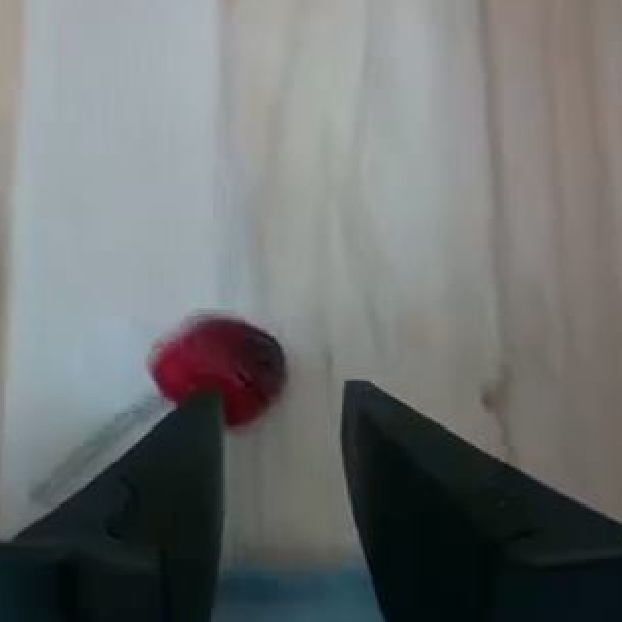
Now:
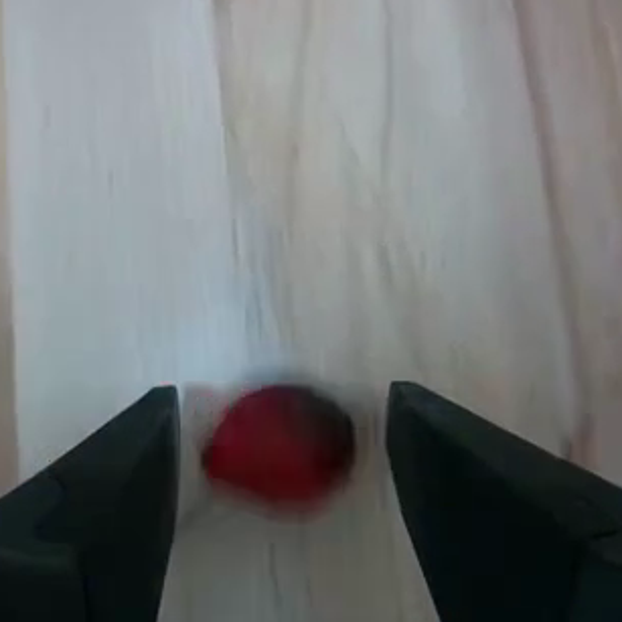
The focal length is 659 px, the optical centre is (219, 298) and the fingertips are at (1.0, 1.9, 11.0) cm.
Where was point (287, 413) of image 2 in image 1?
[238, 340]
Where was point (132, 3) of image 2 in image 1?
out of view
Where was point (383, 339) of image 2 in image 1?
[342, 291]
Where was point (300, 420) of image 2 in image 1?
[248, 347]
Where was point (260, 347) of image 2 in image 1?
[232, 290]
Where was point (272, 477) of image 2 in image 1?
[220, 393]
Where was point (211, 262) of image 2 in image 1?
[196, 214]
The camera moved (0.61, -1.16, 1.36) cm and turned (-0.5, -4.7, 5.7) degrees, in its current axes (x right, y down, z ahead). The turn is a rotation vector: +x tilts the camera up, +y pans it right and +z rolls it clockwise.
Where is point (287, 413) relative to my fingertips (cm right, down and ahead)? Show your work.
Match in image 1: (238, 340)
Lens distortion: small
Without the rotation = (238, 340) rotated by (0.5, 4.7, -5.7) degrees = (296, 330)
Disparity in y = 330 - 413 = -83 px
Pixels from centre = 330 - 298 = 32 px
Depth = (focal length * move down - pixels from centre * move ahead) / disparity = (659 * (-1.16) - 32 * 1.36) / (-83) = (-764.44 - 43.52) / (-83) = -807.96 / (-83) = 9.7 cm
Right of the camera = (x - centre x) * depth / focal length = (287 - 219) * 9.7 / 659 = 1.0 cm
Down from the camera = (y - centre y) * depth / focal length = (413 - 298) * 9.7 / 659 = 1.7 cm
From the fingertips = (right, down, depth) - fingertips = (1.0, 1.7, 9.7) - (1.0, 1.9, 11.0) = (0.0, -0.2, -1.3) cm
Is that point where the fingertips would close? yes
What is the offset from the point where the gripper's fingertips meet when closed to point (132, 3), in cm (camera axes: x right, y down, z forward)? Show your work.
Match in image 1: out of view, so can't triangulate
Estimated depth ~ 12.8 cm
Right of the camera = (x - centre x) * depth / focal length = (132 - 219) * 12.8 / 659 = -1.7 cm
Down from the camera = (y - centre y) * depth / focal length = (3 - 298) * 12.8 / 659 = -5.7 cm
From the fingertips = (right, down, depth) - fingertips = (-1.7, -5.7, 12.8) - (1.0, 1.9, 11.0) = (-2.7, -7.6, 1.8) cm
Is that point where the fingertips would close? no
